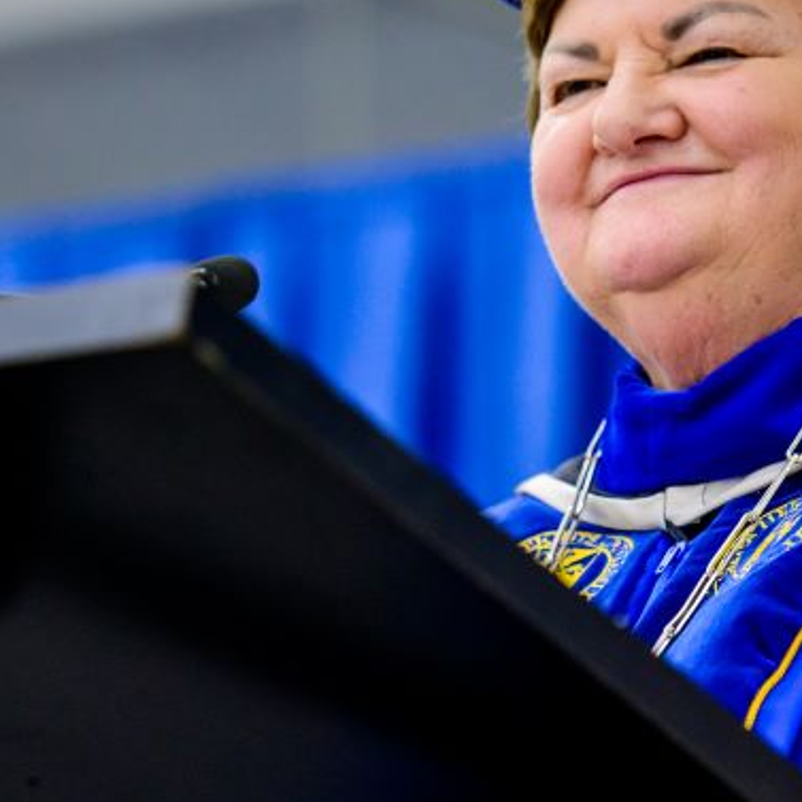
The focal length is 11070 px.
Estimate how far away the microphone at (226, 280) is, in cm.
519.4
